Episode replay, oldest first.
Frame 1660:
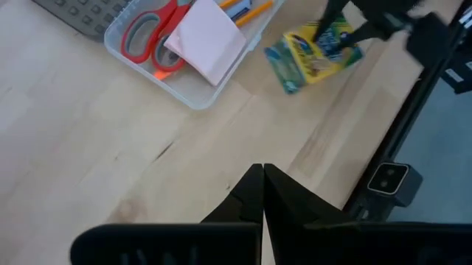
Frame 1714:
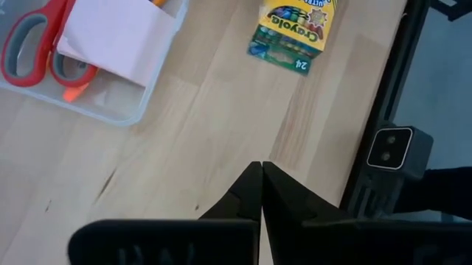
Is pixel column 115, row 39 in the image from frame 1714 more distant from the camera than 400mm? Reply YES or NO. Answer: NO
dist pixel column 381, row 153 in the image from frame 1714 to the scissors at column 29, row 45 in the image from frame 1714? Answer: 367mm
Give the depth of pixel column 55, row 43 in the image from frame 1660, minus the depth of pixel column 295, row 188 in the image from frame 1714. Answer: 196mm
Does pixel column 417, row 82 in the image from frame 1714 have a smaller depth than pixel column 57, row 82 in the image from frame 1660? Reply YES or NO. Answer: NO
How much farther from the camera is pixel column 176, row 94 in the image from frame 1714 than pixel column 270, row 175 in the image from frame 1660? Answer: 157mm
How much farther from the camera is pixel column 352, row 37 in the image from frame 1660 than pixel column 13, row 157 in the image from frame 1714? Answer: 80mm
